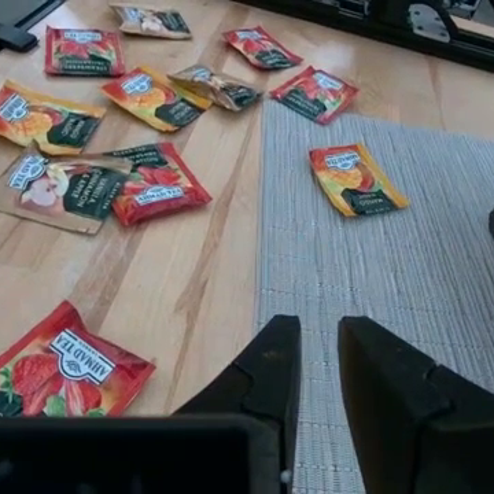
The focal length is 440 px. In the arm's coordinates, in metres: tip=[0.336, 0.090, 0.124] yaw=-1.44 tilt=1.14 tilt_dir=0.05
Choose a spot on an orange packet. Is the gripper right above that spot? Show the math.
Orange packet: at (356, 180)
Where the gripper would land: (249, 484)
Gap right in the picture ≈ 0.075 m
Gap up in the picture ≈ 0.225 m
Picture right, in the arm's axes = (cos(yaw), sin(yaw)) = (cos(-1.44), sin(-1.44)) = (0.130, -0.991)
Picture up, in the arm's axes = (-sin(yaw), cos(yaw)) = (0.991, 0.130)
Move = gap right · picture right + gap up · picture up = 0.075 · (0.130, -0.991) + 0.225 · (0.991, 0.130) = (0.233, -0.045) m
Target = tip + move = (0.336, 0.090) + (0.233, -0.045) = (0.569, 0.045) m
Distance to move = √(0.233² + (-0.045)²) = 0.237 m
Lined up (within 0.02 m)? 0.237 ≥ 0.02, so no
